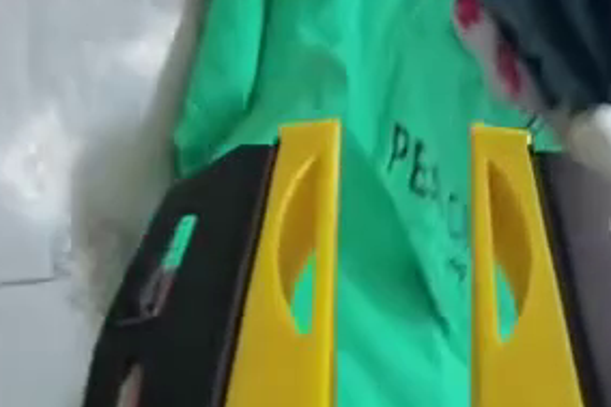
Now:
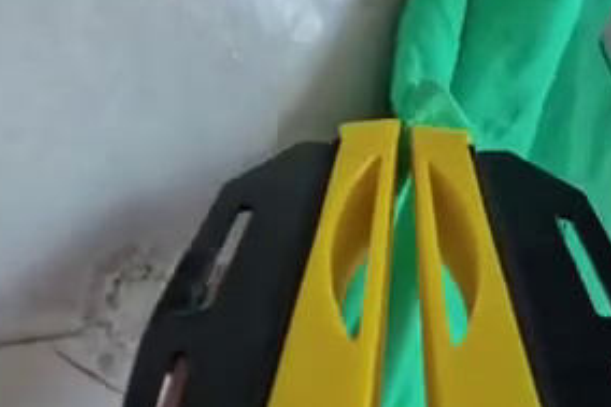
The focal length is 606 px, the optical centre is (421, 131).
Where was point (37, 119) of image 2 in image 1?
[6, 142]
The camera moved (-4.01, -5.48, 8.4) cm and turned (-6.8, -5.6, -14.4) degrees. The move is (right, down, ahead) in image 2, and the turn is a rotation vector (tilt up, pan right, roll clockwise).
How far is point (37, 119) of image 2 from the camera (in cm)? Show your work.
In image 1: (6, 142)
Lens distortion: too large to triangulate
Depth by eye: about 13.1 cm
